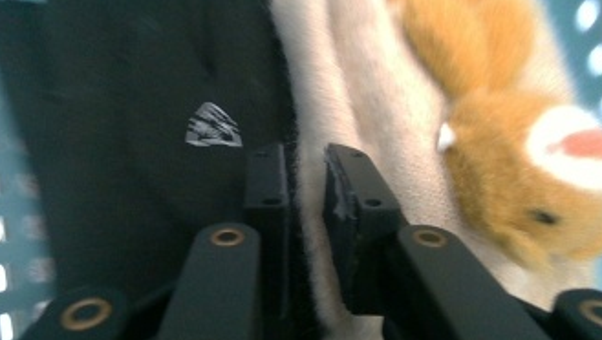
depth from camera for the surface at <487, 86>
Approx. 12 centimetres.

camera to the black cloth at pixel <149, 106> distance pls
Approx. 12 centimetres.

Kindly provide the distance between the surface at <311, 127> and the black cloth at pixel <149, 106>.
Approx. 5 centimetres.

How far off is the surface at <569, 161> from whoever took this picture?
Approx. 11 centimetres.

